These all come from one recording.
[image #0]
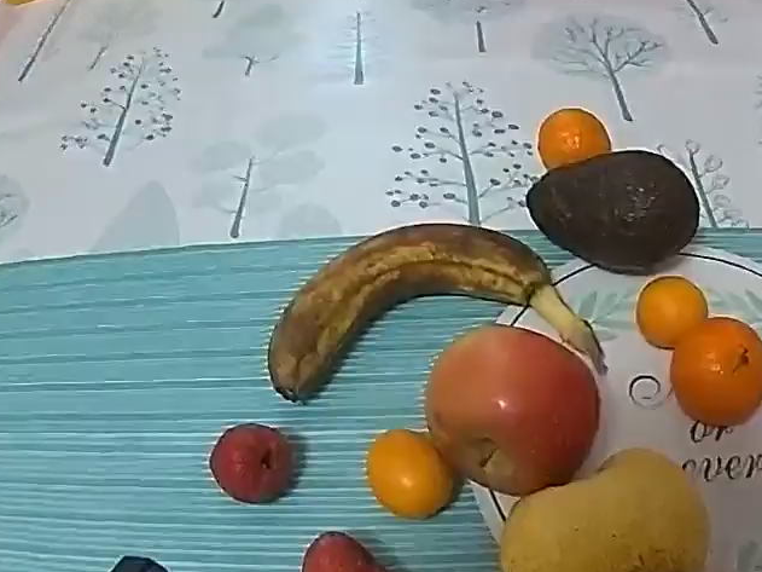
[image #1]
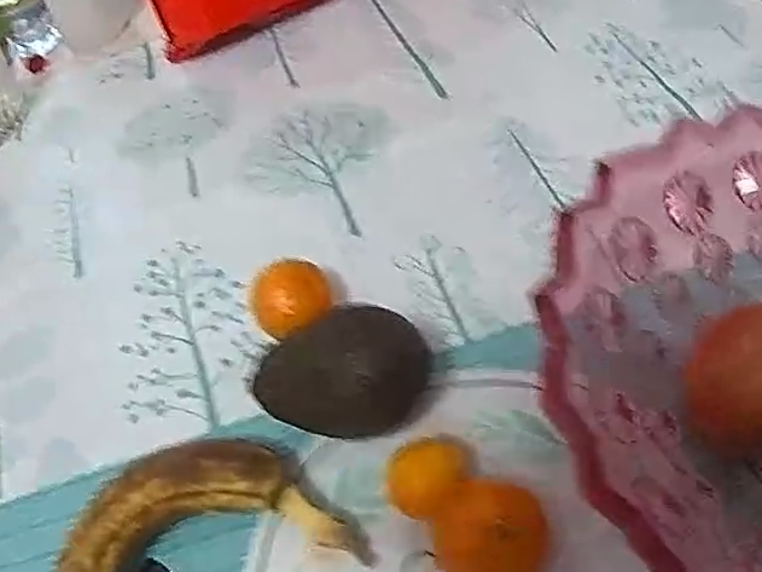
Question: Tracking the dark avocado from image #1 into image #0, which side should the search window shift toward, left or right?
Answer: right

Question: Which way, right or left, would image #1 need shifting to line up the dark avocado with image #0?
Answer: right

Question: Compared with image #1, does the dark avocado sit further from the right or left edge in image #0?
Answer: left

